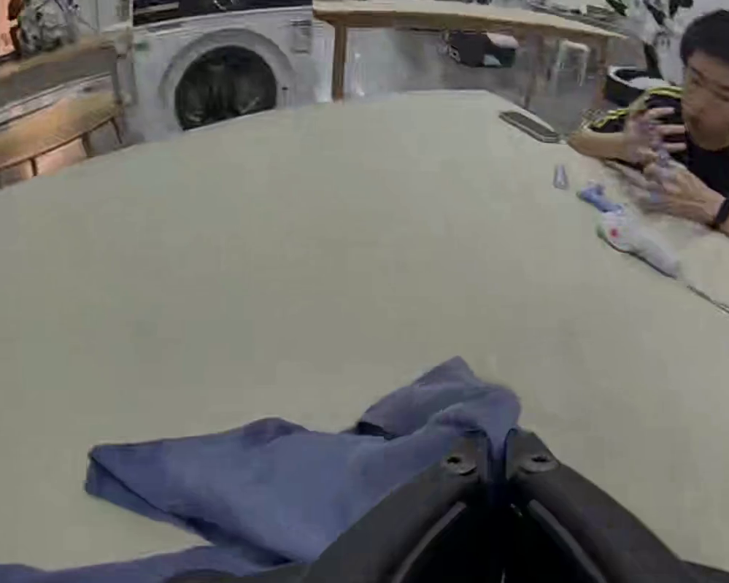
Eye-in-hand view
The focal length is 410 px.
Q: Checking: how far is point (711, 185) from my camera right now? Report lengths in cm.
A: 60.1 centimeters
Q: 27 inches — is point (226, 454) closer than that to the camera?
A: Yes
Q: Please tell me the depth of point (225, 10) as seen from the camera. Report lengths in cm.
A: 104.8 centimeters
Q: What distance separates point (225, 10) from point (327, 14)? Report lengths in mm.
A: 344 millimeters
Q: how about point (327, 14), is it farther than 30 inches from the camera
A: Yes
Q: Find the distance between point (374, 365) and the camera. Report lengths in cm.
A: 37.4 centimeters
